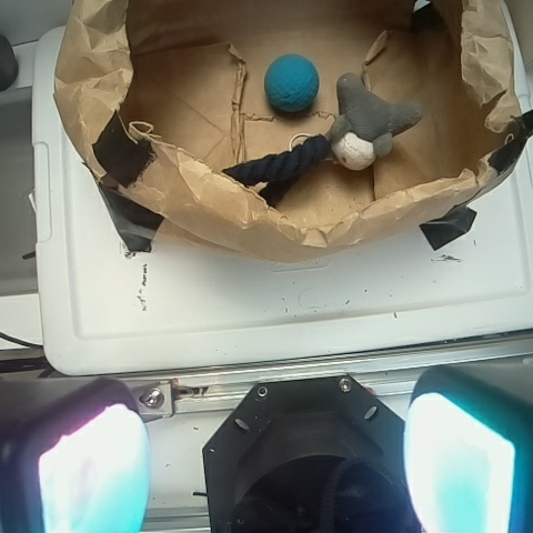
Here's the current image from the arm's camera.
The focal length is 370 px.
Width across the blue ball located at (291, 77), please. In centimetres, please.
Approximately 4.0 centimetres.
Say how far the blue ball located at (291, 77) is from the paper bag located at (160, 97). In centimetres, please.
Approximately 10.6 centimetres.
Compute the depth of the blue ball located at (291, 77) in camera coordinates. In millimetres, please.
Approximately 257 millimetres.
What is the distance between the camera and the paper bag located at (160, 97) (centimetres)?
Approximately 28.7 centimetres.
